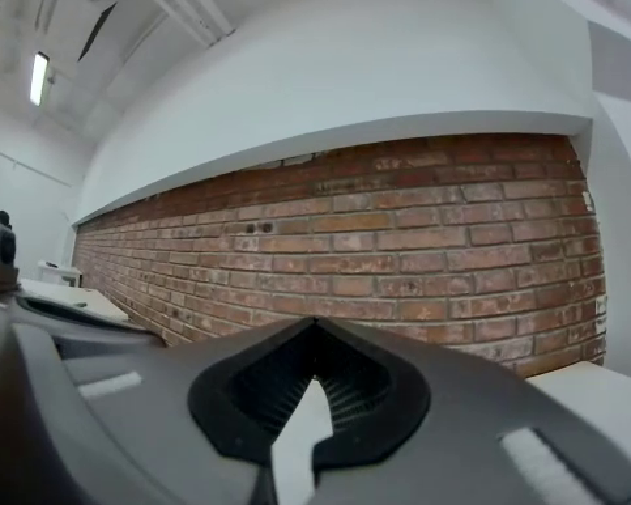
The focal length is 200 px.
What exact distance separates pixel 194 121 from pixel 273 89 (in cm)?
45.2

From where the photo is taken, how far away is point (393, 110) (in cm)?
37.8

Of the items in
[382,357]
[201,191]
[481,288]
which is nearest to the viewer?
[382,357]

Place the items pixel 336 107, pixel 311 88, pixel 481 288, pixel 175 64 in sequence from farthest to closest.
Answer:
pixel 175 64 > pixel 311 88 > pixel 336 107 > pixel 481 288

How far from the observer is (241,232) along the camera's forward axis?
0.660 meters

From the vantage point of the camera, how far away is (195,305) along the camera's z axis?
27.33 inches

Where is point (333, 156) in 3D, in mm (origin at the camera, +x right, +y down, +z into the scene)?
(58, -301, 571)

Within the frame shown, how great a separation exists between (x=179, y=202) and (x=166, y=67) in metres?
2.066

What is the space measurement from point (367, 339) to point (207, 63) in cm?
165.3

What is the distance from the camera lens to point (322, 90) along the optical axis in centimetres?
46.0

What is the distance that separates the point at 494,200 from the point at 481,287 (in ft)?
0.731

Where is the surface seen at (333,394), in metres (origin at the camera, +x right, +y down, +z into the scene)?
(0.010, 0.078, 0.098)

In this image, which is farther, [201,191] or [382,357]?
[201,191]

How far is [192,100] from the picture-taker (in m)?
0.765

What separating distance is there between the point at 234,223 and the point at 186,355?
0.680m

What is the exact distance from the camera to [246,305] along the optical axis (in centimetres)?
60.9

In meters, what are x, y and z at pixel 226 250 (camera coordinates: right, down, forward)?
(-0.317, -0.002, 0.673)

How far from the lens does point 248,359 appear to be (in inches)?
2.65

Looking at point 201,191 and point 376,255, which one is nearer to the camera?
point 376,255

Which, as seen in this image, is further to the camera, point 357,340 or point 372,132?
point 372,132

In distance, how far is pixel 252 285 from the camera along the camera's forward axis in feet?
1.999

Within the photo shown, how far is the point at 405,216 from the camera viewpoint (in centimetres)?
47.6

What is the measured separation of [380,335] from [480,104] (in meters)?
0.561
